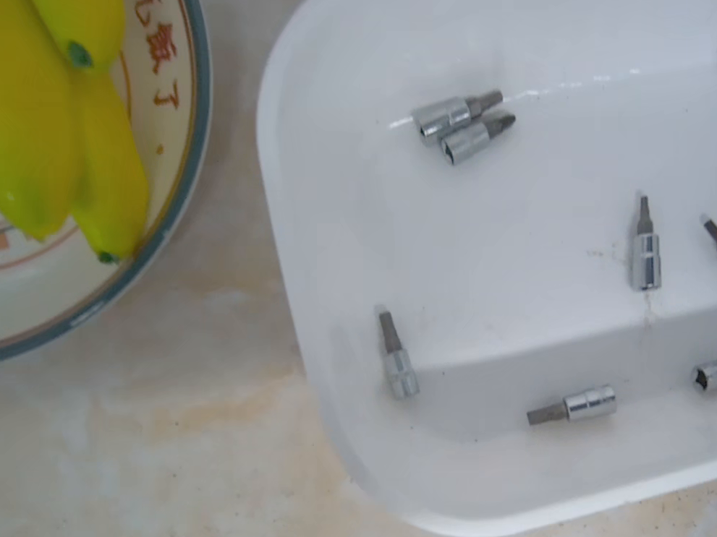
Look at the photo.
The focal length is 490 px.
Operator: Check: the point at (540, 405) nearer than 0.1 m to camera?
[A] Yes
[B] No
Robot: [B]
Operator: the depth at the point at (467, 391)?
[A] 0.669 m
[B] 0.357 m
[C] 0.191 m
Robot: [C]
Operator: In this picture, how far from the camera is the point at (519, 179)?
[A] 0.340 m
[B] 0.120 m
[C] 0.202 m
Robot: [C]
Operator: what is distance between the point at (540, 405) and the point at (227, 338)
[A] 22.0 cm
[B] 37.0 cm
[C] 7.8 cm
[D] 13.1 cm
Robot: [D]
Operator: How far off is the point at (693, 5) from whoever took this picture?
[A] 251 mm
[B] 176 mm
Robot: [B]
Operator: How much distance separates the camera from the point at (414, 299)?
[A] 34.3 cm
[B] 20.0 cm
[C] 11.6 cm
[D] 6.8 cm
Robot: [B]
